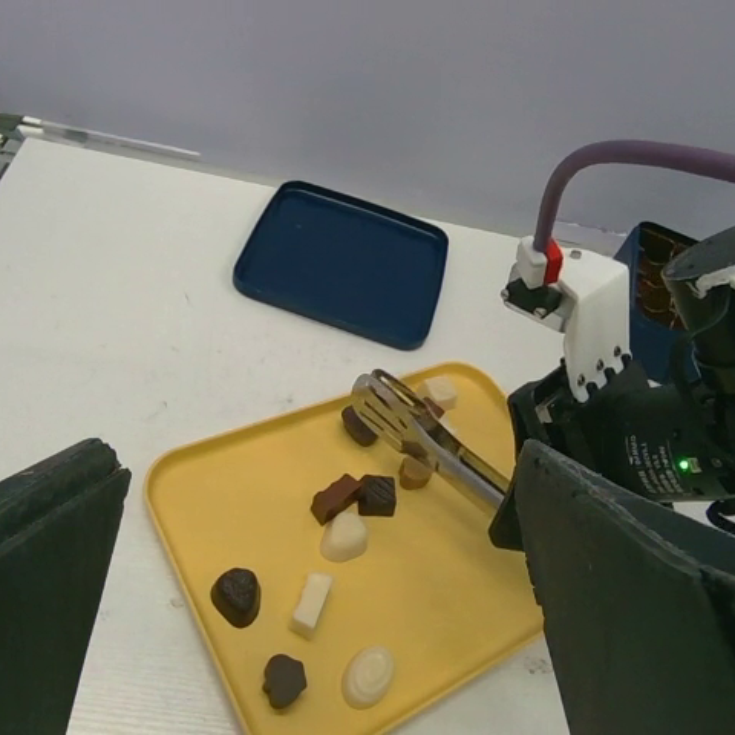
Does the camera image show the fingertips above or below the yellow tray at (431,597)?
Above.

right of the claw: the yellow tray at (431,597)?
Yep.

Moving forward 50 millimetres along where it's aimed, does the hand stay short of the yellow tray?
Yep.

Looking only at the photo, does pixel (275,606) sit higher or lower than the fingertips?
Lower.

